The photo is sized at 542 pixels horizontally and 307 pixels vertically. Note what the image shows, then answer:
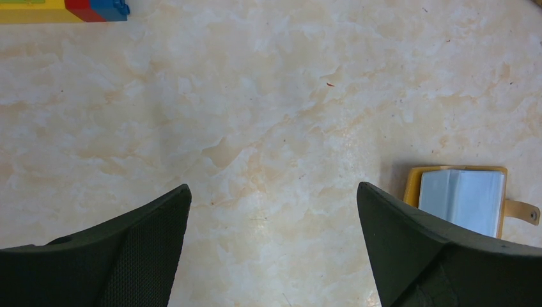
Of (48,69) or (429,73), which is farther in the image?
(429,73)

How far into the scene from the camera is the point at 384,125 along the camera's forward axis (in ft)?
1.040

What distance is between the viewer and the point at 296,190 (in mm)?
311

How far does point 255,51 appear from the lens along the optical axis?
0.291 metres

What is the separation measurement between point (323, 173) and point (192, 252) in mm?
170

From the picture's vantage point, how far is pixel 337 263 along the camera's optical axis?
12.86 inches

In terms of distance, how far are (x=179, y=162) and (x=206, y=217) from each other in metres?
0.067

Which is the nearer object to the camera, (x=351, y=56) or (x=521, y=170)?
(x=351, y=56)

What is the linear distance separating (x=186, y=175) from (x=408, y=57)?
11.05 inches

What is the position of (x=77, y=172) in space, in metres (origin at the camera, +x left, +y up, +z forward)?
(0.203, -0.019, 0.280)

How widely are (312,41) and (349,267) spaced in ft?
0.864

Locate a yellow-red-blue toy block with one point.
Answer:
(64,9)

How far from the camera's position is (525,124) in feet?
1.117

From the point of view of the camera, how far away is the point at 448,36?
12.46 inches

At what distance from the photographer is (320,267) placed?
32.4 cm

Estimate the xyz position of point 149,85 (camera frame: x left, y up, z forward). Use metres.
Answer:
(0.129, 0.070, 0.281)

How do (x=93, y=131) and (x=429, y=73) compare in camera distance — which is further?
(x=429, y=73)

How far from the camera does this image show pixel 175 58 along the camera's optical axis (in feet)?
0.923
